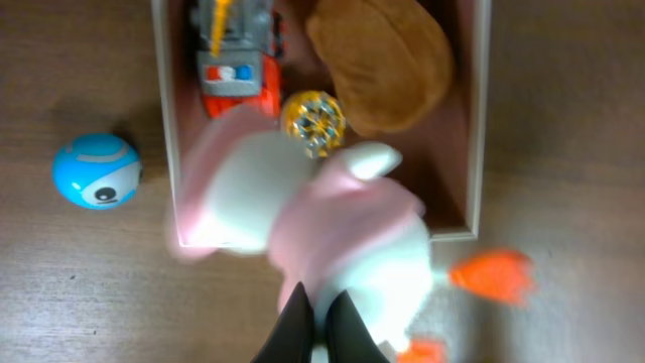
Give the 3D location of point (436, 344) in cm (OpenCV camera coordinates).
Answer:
(11.4, 16.3, 32.7)

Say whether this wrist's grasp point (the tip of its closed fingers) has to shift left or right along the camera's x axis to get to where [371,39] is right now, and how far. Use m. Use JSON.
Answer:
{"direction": "right", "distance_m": 0.030}

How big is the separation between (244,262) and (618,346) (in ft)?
1.278

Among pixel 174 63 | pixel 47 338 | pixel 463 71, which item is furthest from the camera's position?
pixel 47 338

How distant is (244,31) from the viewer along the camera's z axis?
0.206 metres

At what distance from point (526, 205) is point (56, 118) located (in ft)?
1.410

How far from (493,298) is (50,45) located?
0.460m

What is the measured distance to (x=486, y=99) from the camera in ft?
0.950

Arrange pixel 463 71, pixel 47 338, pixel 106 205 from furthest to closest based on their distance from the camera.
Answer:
pixel 47 338, pixel 106 205, pixel 463 71

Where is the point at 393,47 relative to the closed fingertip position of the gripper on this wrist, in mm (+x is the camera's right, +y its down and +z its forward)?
(43, -114, 101)

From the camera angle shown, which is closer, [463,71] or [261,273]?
[463,71]

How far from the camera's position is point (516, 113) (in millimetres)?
292

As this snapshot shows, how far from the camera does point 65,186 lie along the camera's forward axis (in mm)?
235

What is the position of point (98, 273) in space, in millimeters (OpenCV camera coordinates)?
(-211, 86, 303)

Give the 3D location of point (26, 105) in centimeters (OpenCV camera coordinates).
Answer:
(-25.4, -6.6, 27.7)

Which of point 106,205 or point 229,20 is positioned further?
point 106,205

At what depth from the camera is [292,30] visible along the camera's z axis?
0.889 ft

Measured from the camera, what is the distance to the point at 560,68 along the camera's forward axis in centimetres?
28.7

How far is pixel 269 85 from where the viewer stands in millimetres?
227

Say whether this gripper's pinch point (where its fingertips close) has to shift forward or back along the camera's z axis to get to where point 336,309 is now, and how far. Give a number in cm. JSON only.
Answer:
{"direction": "back", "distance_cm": 2.1}

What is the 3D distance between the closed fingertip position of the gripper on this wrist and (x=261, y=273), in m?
0.227

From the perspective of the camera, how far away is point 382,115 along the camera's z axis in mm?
226

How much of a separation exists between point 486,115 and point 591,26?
4.59 inches

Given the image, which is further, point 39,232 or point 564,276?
point 564,276

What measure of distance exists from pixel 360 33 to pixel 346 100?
0.155 feet

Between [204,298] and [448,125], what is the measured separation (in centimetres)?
26.8

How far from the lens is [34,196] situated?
289mm
